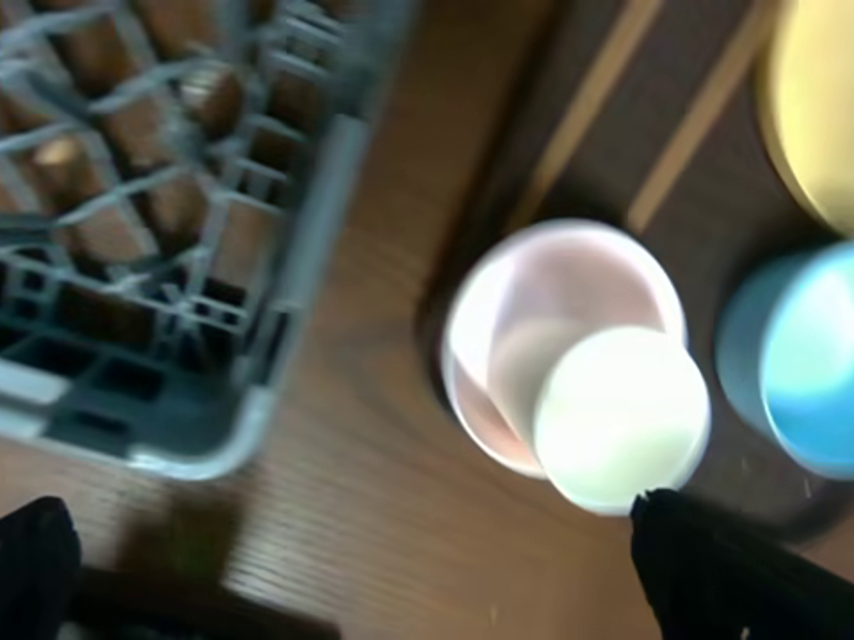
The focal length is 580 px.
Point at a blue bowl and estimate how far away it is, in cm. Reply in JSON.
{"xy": [815, 326], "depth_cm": 33.5}
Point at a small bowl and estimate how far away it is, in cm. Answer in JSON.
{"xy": [570, 269], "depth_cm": 28.7}
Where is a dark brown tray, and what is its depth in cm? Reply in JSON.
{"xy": [630, 150], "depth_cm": 30.4}
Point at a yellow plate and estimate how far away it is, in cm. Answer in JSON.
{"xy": [838, 64], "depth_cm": 31.1}
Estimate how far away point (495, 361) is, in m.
0.307
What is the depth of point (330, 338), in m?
0.301
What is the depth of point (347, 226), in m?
0.293
